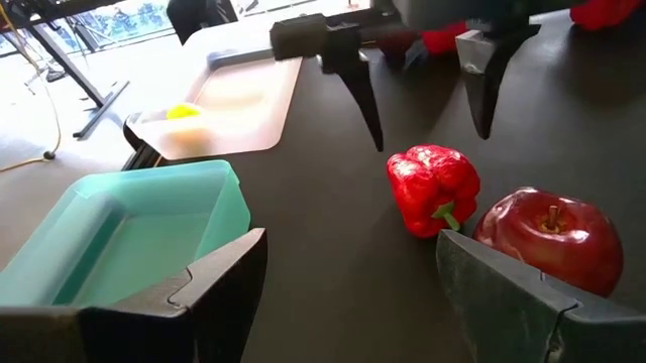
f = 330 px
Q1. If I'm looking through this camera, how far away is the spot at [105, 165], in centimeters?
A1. 202.9 centimeters

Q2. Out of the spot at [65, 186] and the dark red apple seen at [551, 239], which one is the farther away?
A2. the spot at [65, 186]

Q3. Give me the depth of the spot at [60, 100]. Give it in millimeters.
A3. 2865 millimeters

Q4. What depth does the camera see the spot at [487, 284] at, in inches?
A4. 3.2 inches

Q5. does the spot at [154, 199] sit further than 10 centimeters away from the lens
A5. yes

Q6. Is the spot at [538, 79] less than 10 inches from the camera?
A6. no

